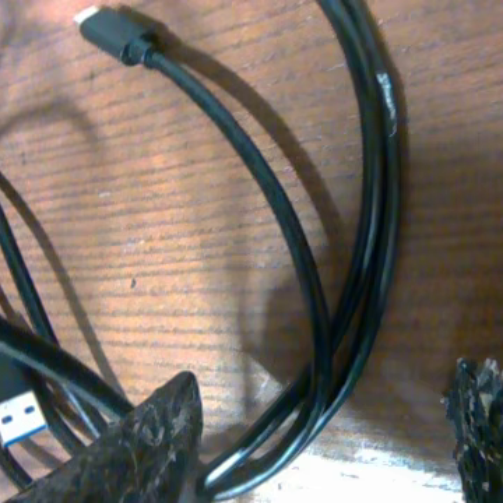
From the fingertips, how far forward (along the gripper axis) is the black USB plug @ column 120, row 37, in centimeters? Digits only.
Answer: 5.9
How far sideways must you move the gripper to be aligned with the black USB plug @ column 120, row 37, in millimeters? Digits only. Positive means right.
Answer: -52
